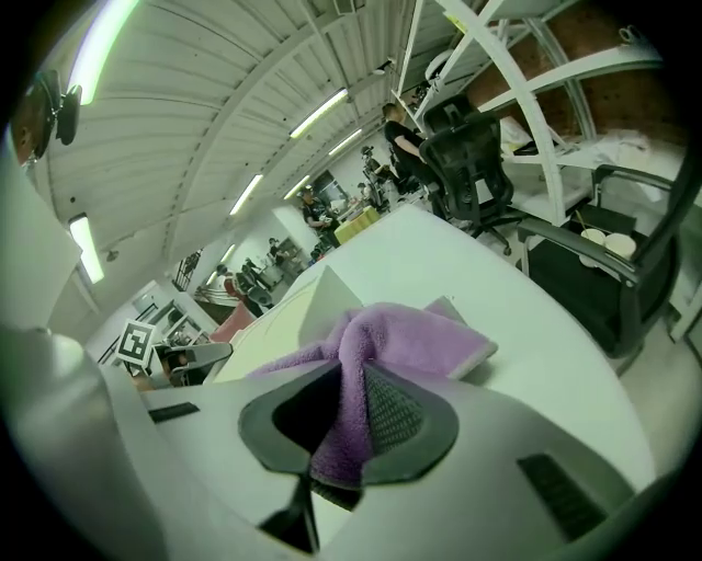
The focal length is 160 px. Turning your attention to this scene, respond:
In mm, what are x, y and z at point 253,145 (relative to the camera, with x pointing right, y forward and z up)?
(-1883, 2339, 2553)

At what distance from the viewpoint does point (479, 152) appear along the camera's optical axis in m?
0.694

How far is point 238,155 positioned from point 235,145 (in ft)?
1.083

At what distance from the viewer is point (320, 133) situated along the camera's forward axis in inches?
142.36

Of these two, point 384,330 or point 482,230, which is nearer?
point 384,330

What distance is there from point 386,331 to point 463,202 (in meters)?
1.318

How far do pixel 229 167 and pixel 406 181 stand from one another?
391.8cm

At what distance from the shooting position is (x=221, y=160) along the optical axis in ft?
6.614

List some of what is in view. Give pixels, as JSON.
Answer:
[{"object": "purple cloth", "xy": [411, 342]}]

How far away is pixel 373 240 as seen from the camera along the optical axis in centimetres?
50.4

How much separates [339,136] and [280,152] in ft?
7.671

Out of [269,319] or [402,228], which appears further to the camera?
[402,228]

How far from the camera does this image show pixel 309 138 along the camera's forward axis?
3535mm

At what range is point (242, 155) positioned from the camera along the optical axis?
7.736 ft

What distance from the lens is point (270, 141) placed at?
2621mm

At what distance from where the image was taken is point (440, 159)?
0.803 meters

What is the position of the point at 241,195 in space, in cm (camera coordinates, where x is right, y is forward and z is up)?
(-239.9, 294.5, 181.1)

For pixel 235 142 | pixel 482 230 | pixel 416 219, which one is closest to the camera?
pixel 416 219
